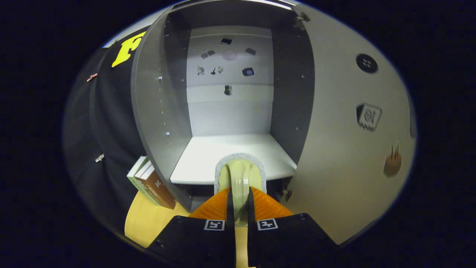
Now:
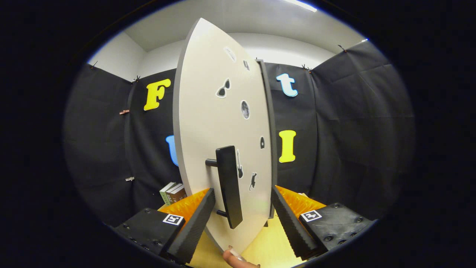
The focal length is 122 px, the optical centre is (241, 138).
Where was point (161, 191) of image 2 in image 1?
[129, 176]
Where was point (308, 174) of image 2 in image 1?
hidden
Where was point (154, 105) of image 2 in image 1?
[124, 58]
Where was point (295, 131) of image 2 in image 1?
hidden
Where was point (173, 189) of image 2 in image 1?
[142, 171]
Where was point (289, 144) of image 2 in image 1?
hidden
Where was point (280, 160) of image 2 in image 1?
hidden
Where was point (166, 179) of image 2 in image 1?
[137, 149]
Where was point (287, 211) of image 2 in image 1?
on the gripper
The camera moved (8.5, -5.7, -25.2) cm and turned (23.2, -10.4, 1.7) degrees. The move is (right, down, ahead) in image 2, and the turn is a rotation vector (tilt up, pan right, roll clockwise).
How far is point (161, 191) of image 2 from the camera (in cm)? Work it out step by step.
In image 1: (129, 176)
Lens distortion: too large to triangulate
Depth by eye ≈ 53.4 cm
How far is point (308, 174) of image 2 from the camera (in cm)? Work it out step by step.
In image 1: hidden, so can't triangulate
Depth by eye ≈ 107.0 cm
